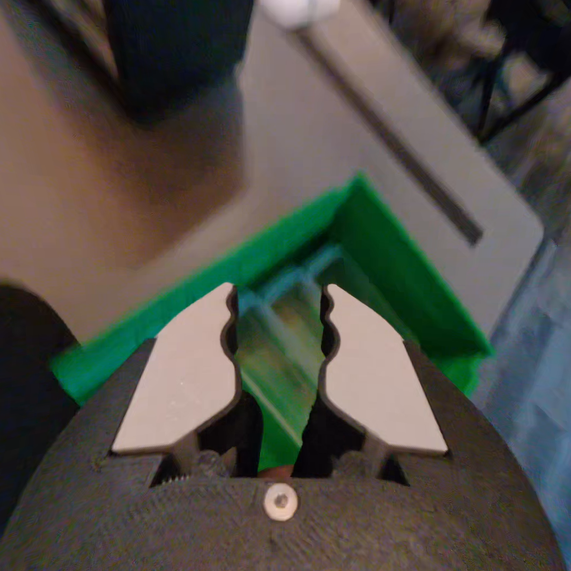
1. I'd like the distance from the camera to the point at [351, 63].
About 484 mm
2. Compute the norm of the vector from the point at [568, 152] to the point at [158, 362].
About 3158 mm
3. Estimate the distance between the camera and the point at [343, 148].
About 427 mm
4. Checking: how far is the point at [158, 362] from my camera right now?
About 82 mm
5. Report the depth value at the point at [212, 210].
About 328 mm
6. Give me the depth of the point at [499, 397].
About 1306 mm
